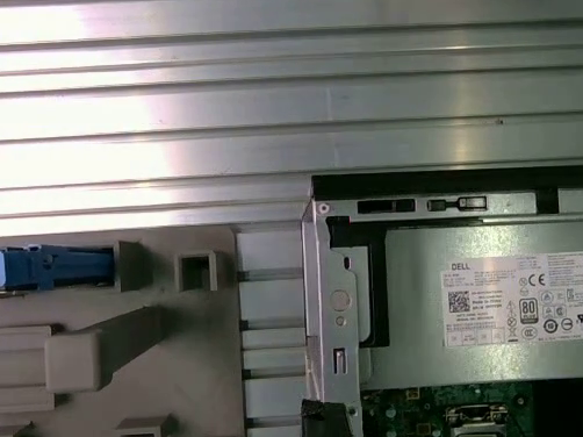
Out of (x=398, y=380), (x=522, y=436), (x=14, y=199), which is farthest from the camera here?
(x=14, y=199)

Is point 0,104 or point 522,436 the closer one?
point 522,436

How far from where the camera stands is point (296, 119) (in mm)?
386

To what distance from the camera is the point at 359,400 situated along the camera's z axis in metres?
0.199

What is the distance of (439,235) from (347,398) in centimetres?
8.7

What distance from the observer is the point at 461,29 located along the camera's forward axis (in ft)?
1.290

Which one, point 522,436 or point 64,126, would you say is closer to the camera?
point 522,436

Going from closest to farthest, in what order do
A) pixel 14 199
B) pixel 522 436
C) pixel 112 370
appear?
1. pixel 112 370
2. pixel 522 436
3. pixel 14 199

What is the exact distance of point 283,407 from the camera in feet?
1.198

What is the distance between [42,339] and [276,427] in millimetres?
197

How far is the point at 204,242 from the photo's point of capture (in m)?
0.373

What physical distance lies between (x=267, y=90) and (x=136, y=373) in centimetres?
25.4

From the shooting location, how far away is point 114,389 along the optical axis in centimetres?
36.1

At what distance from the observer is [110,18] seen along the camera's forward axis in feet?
1.282

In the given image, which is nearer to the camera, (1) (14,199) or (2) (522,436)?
(2) (522,436)

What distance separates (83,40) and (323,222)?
30.1 centimetres

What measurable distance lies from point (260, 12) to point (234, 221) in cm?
17.7

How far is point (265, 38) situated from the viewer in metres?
0.391

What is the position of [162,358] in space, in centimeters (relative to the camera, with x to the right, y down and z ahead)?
(-10.4, 11.2, 36.4)

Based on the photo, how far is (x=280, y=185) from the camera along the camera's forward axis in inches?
15.01

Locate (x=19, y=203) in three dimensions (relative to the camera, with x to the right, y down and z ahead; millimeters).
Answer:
(-224, -12, 379)

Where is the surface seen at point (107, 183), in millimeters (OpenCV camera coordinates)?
(-151, -29, 381)

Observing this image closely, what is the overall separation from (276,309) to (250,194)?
0.097m
